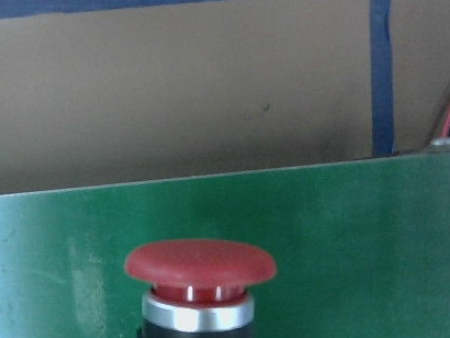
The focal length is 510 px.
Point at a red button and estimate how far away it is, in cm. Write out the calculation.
Location: (199, 270)
Opposite edges: (126, 271), (276, 271)
Span in the image = 276 − 126 = 150 px
True span ≈ 4.3 cm
Depth = focal length × true span / span in the image = 510 × 4.3 / 150 = 14.6 cm
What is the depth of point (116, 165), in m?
0.25
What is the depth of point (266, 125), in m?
0.25
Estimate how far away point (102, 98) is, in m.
0.25
